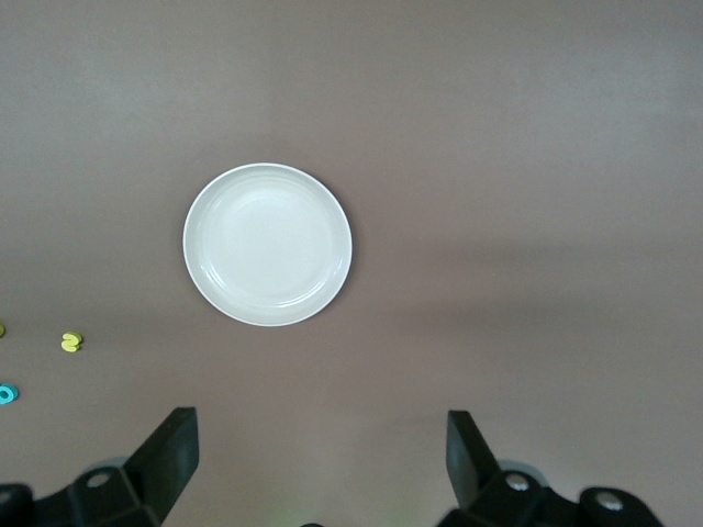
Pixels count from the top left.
Tell me if the beige plate at [267, 244] is wider than 40 cm.
No
